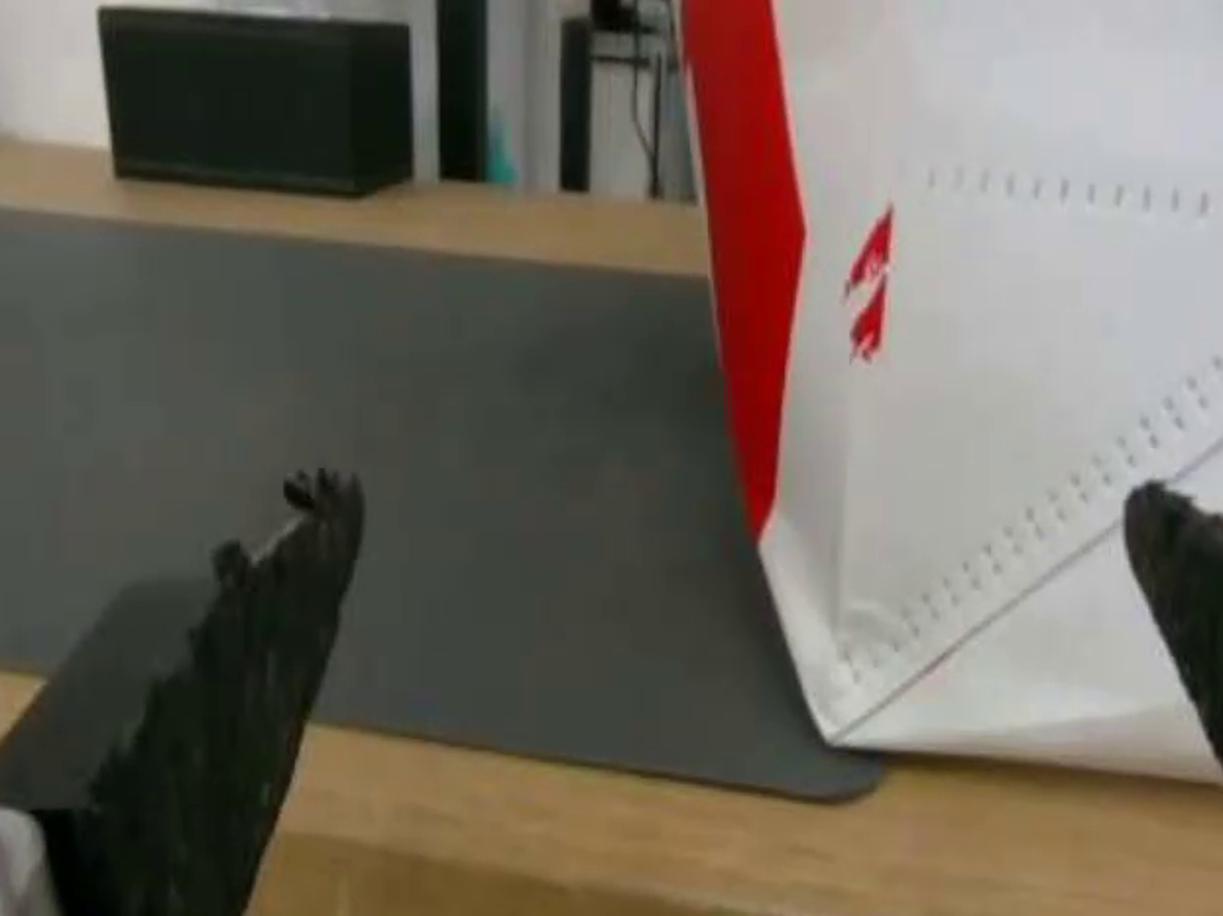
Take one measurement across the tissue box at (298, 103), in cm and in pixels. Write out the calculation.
True size ≈ 23.1 cm
Edges: (108, 92), (410, 111)
Size in the image = √((410 − 108)² + (111 − 92)²) = 303 px
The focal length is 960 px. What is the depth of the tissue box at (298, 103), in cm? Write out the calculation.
Distance = focal length × true size ÷ size in the image = 960 × 23.1 ÷ 303 = 73.2 cm
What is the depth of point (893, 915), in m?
0.19
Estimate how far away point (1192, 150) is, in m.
0.18
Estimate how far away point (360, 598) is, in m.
0.29
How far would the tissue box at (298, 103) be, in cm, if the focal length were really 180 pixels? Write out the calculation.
Distance = focal length × true size ÷ size in the image = 180 × 23.1 ÷ 303 = 13.7 cm
